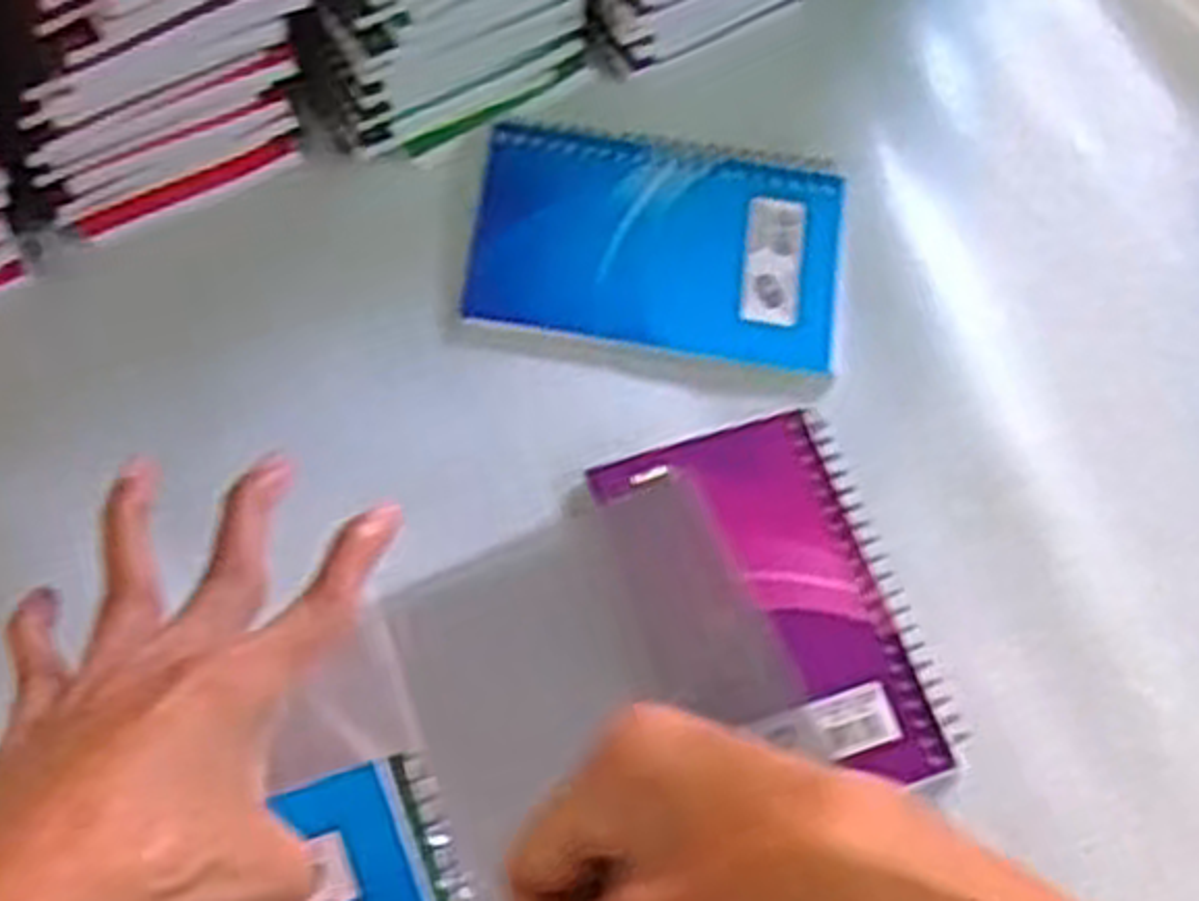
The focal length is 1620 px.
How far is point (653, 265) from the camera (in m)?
0.584
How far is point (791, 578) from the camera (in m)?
0.527
